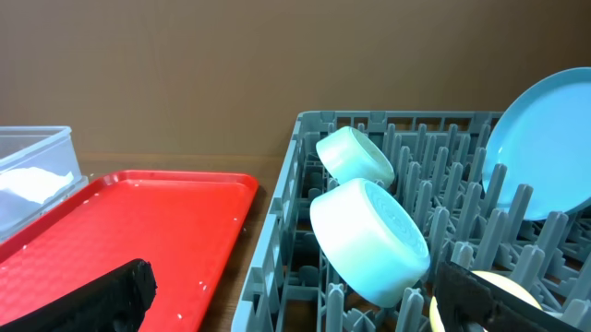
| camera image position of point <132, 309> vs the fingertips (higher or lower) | lower |
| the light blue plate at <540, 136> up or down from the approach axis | down |
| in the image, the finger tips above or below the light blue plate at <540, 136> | below |
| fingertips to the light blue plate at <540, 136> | 44.7cm |
